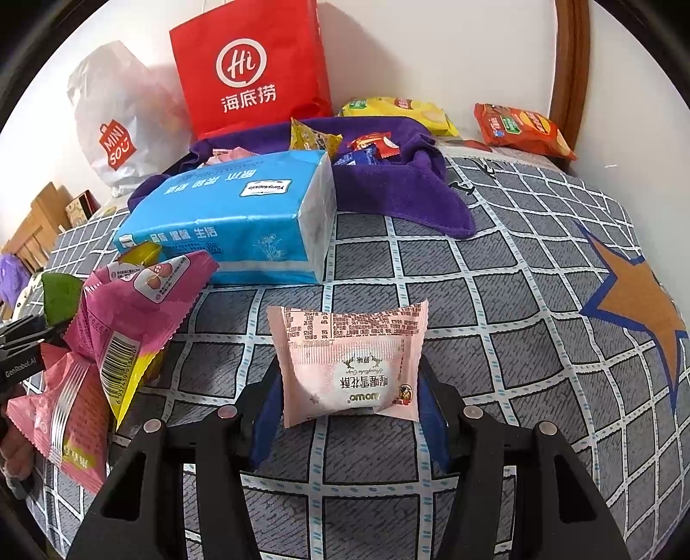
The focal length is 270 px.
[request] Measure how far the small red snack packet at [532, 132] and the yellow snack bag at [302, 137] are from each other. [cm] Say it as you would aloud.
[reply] Thirty-nine centimetres
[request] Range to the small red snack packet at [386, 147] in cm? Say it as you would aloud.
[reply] Twenty-four centimetres
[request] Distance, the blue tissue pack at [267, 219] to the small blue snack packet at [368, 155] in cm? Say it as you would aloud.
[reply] Fifteen centimetres
